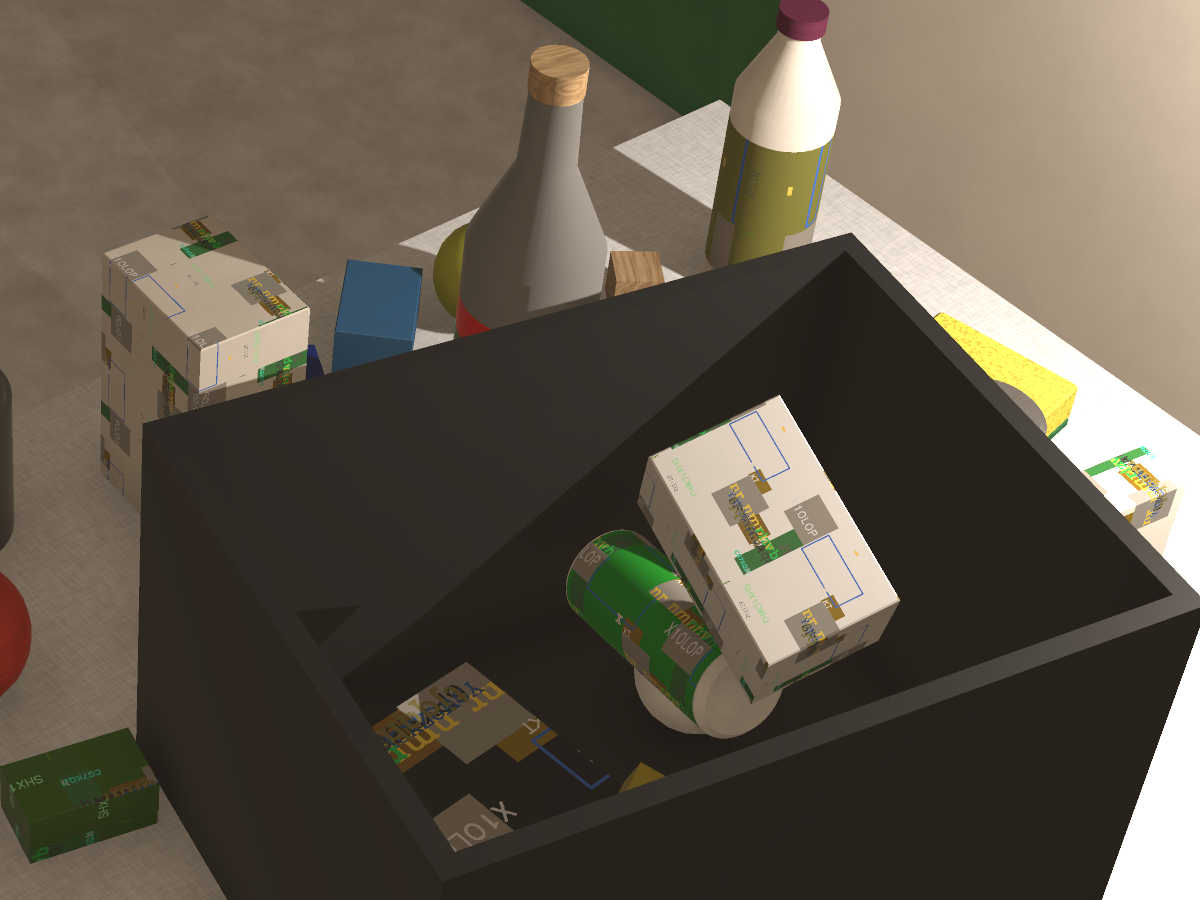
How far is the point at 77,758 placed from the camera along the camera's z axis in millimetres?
1445

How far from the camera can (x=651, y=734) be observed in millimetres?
1543

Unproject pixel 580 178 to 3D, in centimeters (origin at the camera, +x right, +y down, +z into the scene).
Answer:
(-1.0, -14.1, 151.8)

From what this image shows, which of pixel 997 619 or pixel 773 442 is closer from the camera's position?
pixel 773 442

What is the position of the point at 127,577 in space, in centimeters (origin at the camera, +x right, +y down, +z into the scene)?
(-25.7, 6.9, 158.8)

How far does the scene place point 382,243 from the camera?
312.6 centimetres

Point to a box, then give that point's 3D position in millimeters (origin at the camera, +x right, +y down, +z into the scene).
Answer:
[79,795], at (-255, 169, 1428)

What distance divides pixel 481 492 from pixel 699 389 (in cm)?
13.0

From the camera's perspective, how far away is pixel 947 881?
1.39 metres

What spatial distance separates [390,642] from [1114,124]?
24.94 inches

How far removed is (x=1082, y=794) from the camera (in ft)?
4.61

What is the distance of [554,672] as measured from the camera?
1568 mm

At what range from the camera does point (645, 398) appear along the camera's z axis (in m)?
1.51

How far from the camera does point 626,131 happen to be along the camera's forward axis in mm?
3335

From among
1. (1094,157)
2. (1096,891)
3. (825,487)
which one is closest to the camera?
(825,487)

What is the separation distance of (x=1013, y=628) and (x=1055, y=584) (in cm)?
5.1

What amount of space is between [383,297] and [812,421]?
295 millimetres

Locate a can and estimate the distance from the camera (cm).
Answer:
(660,631), 144.3 cm

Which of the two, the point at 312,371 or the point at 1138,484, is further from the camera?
the point at 312,371
